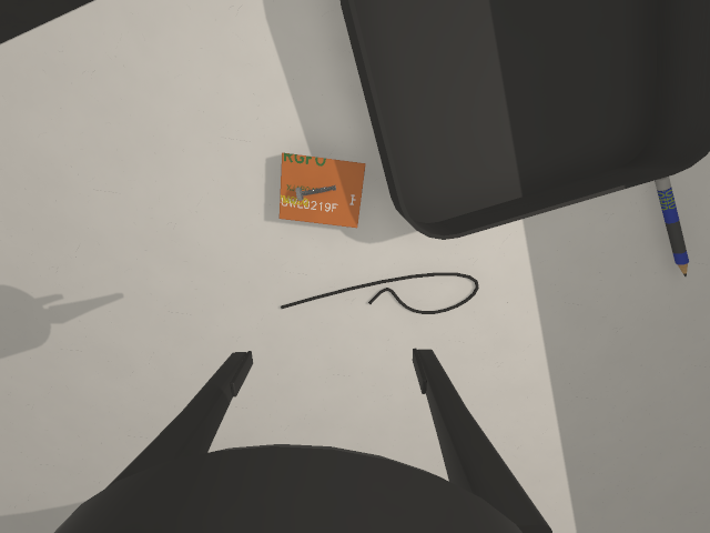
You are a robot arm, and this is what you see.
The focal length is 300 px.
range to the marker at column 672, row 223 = 37.5 centimeters
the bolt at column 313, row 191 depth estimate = 33.5 centimeters
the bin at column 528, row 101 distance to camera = 33.6 centimeters
